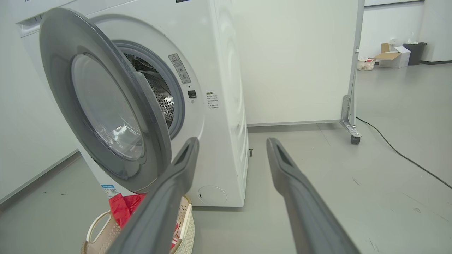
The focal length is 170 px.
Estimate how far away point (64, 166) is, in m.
1.392
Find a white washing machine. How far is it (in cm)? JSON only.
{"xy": [120, 51], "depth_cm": 30.8}
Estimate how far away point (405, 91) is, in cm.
155.1
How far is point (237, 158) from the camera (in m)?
0.630
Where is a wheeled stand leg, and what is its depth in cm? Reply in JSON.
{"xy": [355, 138], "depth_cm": 95.5}
